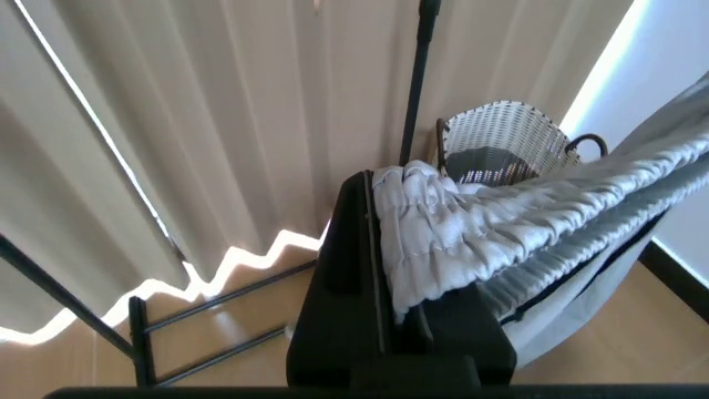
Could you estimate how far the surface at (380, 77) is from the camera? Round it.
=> Around 88 centimeters
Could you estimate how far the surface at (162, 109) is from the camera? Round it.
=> Around 73 centimeters
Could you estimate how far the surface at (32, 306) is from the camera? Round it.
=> Around 94 centimeters
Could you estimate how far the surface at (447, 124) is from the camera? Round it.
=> Around 92 centimeters
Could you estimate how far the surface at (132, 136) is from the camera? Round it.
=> Around 70 centimeters
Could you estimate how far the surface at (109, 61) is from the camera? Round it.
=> Around 62 centimeters
